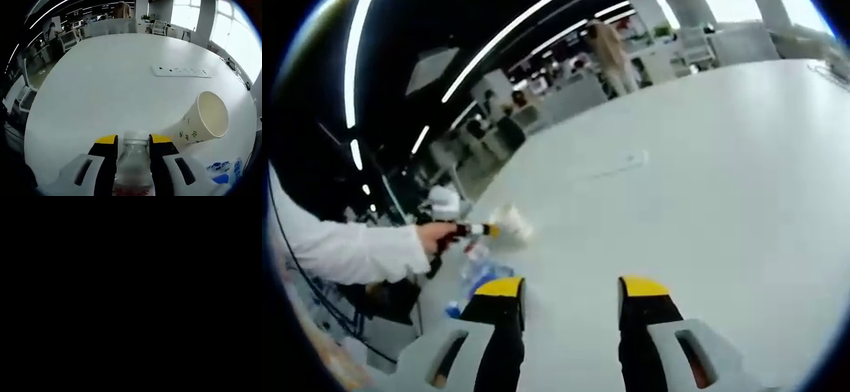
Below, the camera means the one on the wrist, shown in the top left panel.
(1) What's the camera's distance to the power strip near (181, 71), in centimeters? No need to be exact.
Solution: 25 cm
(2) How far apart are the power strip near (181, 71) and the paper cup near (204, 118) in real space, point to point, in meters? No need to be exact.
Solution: 0.19 m
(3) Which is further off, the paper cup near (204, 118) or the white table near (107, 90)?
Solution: the white table
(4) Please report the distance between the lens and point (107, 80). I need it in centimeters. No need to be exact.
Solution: 21 cm
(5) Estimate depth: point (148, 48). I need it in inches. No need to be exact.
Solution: 14 in
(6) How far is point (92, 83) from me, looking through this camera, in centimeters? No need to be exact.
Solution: 20 cm
